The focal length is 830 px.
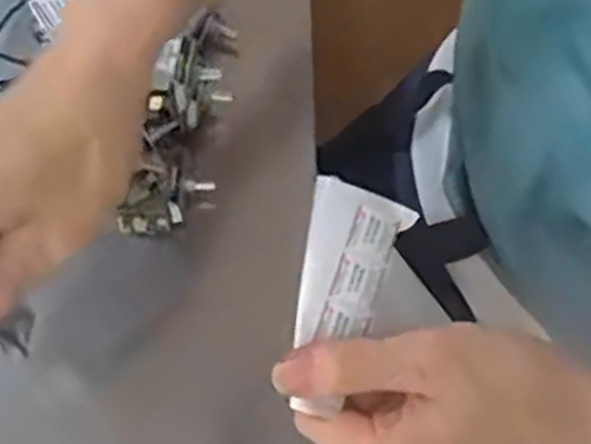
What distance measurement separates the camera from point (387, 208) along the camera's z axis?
374 mm

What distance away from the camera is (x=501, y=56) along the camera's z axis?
422 mm

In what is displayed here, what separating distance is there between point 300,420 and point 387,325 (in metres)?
0.056

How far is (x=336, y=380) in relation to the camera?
1.136 ft

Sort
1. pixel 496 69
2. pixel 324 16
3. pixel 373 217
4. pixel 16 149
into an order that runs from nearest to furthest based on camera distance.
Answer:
pixel 16 149, pixel 373 217, pixel 496 69, pixel 324 16

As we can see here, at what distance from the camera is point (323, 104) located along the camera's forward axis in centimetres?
52.9

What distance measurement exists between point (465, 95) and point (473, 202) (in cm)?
5.9

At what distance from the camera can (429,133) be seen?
0.524 m

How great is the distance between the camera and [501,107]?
431 mm

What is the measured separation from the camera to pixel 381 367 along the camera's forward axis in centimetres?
34.5

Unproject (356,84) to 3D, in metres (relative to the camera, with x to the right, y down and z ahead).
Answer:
(0.039, -0.088, 0.535)

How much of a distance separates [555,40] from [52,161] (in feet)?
0.757

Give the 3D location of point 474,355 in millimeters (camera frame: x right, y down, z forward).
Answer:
(74, 55, 349)

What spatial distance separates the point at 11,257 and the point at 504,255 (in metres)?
0.257

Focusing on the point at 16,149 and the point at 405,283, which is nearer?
the point at 16,149

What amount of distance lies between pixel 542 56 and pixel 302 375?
0.187 meters

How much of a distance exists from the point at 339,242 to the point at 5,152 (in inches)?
5.74

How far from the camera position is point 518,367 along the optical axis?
13.67 inches

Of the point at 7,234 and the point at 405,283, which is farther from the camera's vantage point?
the point at 405,283

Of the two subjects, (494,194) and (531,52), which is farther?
(494,194)

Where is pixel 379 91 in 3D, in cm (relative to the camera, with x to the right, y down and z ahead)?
(5.5, -8.5, 54.8)

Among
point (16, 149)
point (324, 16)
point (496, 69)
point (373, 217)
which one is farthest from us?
point (324, 16)

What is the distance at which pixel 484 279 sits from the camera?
48.3cm
